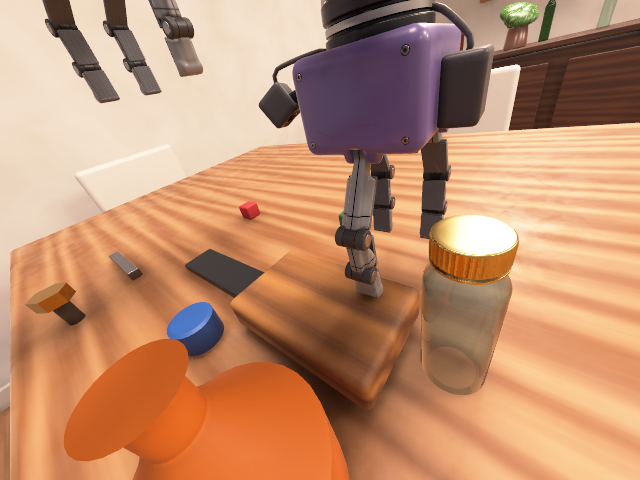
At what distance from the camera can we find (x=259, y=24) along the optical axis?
1.869 meters

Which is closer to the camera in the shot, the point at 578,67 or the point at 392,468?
the point at 392,468

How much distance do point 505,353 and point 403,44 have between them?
229 mm

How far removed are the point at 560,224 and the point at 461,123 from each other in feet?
0.935

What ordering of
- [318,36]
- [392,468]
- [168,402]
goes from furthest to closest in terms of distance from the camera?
[318,36]
[392,468]
[168,402]

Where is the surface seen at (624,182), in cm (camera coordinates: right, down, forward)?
(44.1, -8.3, 34.8)

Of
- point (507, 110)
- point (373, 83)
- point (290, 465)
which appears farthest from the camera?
point (507, 110)

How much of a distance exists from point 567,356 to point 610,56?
2453 millimetres

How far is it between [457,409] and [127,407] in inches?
7.76

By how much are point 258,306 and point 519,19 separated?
264.7 centimetres

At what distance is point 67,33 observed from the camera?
0.822 feet

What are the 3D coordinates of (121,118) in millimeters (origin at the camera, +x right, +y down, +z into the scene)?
(-1118, -684, 1355)

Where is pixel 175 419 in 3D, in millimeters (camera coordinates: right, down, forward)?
(-48, 59, 80)

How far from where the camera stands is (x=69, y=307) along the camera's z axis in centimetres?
33.8

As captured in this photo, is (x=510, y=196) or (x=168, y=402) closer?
(x=168, y=402)

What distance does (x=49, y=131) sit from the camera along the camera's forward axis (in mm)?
1163

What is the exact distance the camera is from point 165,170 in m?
1.303

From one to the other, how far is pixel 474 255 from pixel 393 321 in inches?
3.68

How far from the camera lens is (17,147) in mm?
1100

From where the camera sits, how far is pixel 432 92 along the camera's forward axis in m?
0.123

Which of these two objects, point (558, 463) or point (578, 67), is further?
point (578, 67)

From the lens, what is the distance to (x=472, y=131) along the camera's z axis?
118.8cm

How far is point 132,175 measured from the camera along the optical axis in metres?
1.197
